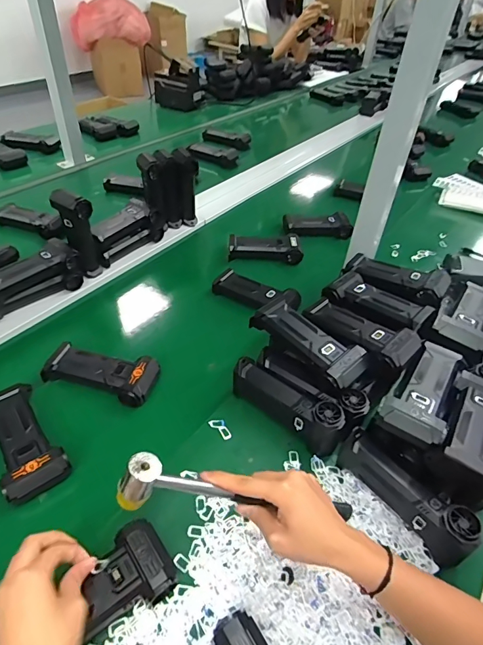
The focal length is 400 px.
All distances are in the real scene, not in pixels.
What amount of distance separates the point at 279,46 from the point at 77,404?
2164 millimetres

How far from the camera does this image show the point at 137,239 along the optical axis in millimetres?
824

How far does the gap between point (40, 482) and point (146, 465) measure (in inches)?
7.18

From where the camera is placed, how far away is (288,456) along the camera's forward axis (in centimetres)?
50.6

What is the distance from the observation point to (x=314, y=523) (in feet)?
1.155

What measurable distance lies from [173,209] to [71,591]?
2.400ft

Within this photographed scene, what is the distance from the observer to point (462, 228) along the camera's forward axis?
1095 millimetres

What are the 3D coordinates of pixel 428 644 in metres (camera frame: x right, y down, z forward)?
(0.163, 0.280, 0.348)

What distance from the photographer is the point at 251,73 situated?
5.254ft

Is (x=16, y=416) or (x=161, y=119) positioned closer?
(x=16, y=416)

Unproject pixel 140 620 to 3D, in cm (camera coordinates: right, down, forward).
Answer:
(-9.5, 27.9, 37.4)

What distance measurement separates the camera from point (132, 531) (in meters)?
0.401

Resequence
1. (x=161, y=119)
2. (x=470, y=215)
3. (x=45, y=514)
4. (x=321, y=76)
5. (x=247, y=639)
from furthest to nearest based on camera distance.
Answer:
(x=321, y=76) > (x=161, y=119) > (x=470, y=215) > (x=45, y=514) > (x=247, y=639)

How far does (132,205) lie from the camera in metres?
0.823

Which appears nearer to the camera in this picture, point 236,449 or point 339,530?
point 339,530

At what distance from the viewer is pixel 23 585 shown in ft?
0.993

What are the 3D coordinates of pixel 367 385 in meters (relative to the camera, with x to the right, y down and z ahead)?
(0.161, 0.080, 0.508)

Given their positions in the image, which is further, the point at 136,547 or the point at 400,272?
the point at 400,272

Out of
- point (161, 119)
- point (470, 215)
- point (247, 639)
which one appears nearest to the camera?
point (247, 639)

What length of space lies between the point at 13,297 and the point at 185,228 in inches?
15.38

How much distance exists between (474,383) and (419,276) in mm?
208

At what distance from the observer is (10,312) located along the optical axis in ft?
2.193

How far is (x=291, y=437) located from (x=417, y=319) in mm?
238
